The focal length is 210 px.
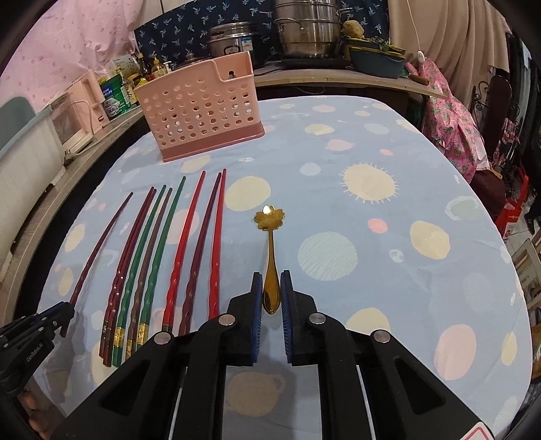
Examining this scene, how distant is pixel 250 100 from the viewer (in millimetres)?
277

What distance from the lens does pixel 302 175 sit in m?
0.24

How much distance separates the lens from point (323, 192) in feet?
0.70

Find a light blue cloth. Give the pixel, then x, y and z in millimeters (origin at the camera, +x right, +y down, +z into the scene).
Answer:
(372, 270), at (80, 35, 152)

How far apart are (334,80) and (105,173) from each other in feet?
2.29

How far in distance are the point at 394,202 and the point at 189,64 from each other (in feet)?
3.07

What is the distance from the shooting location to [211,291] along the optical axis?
158mm

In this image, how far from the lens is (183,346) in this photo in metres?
0.07

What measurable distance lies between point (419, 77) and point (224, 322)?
1048 millimetres

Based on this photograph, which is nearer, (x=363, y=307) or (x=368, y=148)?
(x=363, y=307)

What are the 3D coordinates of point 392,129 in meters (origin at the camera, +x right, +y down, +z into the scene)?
(0.213, -0.172, 0.296)

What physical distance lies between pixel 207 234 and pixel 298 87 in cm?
59.5

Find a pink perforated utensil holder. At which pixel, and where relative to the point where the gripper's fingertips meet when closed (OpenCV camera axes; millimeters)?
(199, 115), offset (-114, -211, 150)

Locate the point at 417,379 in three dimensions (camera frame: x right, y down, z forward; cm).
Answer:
(4.6, 4.9, 4.1)

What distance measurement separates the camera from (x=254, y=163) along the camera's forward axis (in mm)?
268

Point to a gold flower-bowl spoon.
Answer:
(270, 236)

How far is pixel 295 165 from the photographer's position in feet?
0.83

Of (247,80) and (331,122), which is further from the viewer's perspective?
(331,122)

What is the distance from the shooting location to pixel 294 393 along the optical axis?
0.342 ft

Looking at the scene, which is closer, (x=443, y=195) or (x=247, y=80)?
(x=443, y=195)
